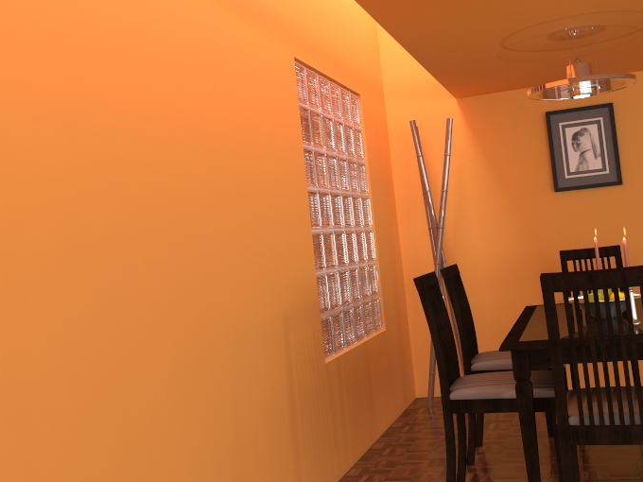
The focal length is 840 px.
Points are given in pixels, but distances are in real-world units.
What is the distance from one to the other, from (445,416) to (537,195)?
2195 millimetres

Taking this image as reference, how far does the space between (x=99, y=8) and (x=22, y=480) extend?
108 centimetres

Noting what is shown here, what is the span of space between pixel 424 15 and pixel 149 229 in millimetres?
1386

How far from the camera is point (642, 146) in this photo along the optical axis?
4.56 meters

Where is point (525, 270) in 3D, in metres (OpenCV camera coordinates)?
(1.15, 0.17, 4.77)

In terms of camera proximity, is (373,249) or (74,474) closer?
(74,474)

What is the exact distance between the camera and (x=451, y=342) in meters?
3.12

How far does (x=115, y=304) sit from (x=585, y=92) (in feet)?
7.37

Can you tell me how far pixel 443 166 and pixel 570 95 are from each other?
4.95ft

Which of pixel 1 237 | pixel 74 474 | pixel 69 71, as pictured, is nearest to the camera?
pixel 1 237

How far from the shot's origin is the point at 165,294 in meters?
2.16

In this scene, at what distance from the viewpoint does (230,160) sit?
265 cm

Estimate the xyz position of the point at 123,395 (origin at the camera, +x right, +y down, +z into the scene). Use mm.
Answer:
(-451, 351, 1927)

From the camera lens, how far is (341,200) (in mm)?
3889

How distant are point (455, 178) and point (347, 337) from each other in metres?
1.51

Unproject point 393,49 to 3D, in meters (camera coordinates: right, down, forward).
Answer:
(0.43, -1.14, 4.96)

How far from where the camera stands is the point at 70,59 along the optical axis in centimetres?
184

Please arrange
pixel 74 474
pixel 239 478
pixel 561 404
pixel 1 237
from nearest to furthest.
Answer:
1. pixel 1 237
2. pixel 74 474
3. pixel 561 404
4. pixel 239 478

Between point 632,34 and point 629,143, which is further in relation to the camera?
point 629,143

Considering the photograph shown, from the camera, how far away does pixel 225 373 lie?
2464mm

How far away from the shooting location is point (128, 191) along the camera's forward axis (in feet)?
6.66

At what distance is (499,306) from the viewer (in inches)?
190
